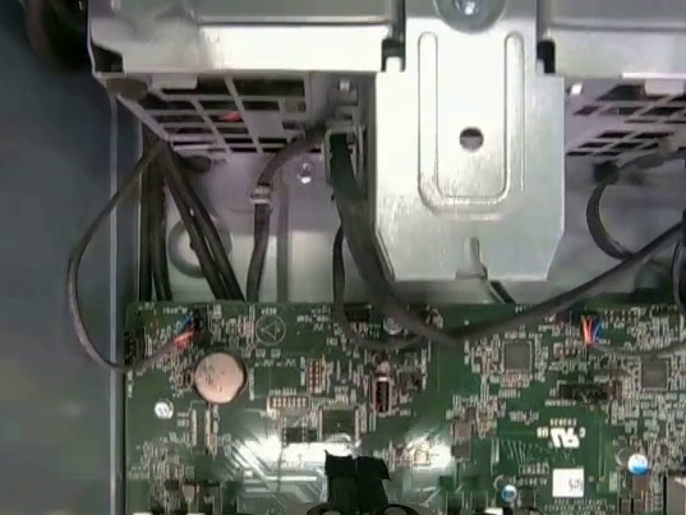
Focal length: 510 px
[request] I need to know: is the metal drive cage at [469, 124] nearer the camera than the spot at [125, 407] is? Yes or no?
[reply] Yes
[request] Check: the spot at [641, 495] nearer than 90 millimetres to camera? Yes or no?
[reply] No
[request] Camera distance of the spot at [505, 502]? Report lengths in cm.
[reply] It's 20.6 centimetres away.
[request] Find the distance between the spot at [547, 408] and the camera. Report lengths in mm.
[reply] I'd estimate 213 millimetres.
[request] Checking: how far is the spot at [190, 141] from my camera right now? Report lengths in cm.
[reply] It's roughly 19.7 centimetres from the lens.
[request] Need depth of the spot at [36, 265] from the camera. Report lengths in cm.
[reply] Approximately 14.8 centimetres.
